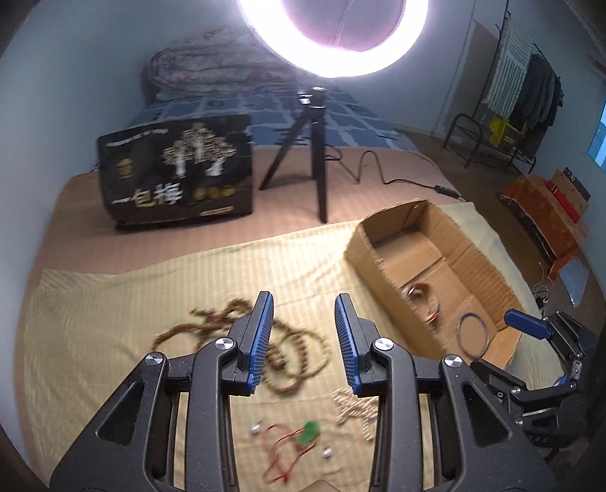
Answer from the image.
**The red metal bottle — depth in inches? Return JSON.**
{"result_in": null}

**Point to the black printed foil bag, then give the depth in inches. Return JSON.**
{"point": [175, 174], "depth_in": 10.8}

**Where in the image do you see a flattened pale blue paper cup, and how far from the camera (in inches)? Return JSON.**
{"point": null, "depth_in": null}

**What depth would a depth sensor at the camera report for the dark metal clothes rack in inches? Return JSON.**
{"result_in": 49.8}

